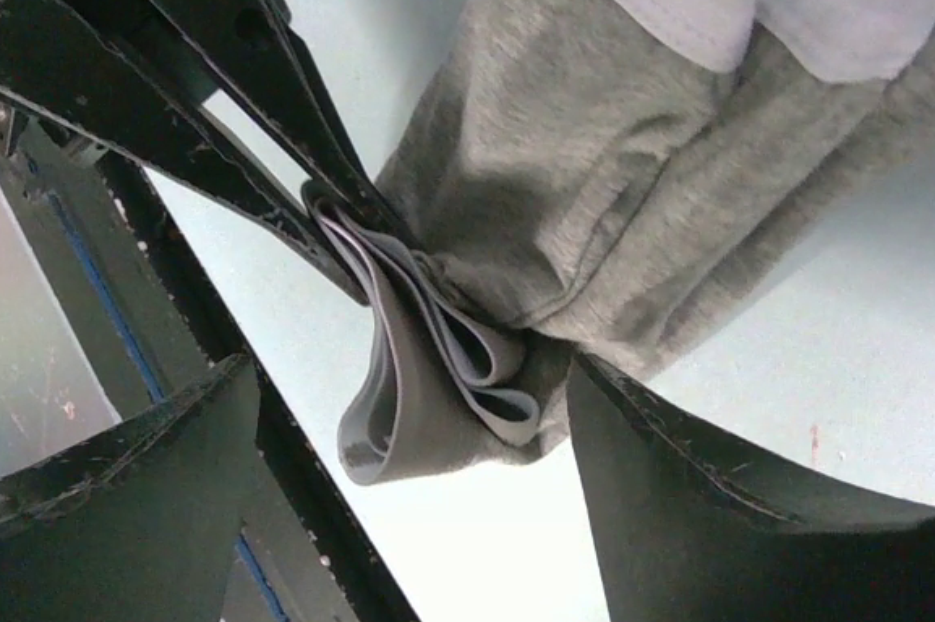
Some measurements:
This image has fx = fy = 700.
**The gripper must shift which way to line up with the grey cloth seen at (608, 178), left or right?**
right

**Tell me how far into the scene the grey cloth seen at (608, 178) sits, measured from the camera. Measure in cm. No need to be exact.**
15 centimetres

